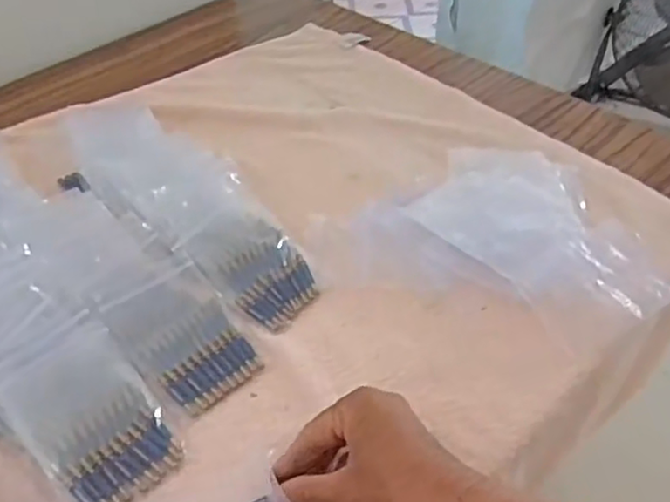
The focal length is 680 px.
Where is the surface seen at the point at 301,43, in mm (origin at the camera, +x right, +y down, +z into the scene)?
(-41, -256, 834)

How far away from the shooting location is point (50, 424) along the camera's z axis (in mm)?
425

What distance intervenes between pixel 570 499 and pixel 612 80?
145.9 centimetres

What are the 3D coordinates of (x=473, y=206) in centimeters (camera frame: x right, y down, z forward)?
(11.7, -3.7, 57.6)

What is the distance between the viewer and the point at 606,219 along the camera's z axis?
1.840ft

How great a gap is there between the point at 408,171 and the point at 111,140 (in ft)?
0.89

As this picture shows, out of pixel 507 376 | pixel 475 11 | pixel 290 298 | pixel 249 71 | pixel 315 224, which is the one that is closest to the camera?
pixel 507 376

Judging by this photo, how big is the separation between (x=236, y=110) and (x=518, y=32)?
126.0 centimetres

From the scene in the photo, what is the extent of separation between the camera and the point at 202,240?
0.54m

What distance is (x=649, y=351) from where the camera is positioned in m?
0.54

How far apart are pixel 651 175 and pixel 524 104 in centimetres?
15.8

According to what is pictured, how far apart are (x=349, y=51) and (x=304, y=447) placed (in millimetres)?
537

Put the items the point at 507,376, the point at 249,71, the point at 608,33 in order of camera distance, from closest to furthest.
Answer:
the point at 507,376 < the point at 249,71 < the point at 608,33

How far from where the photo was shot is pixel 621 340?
1.621 ft

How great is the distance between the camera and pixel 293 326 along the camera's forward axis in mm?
507

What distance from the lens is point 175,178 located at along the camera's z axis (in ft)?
1.85

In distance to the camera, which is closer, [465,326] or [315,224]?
[465,326]

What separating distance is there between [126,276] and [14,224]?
0.10m

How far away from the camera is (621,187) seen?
0.60 m

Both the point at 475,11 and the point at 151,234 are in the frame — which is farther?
the point at 475,11

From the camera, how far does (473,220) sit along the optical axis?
56.3 cm

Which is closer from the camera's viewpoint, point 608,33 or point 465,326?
point 465,326

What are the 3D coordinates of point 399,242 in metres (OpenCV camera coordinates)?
(0.053, -0.007, 0.555)
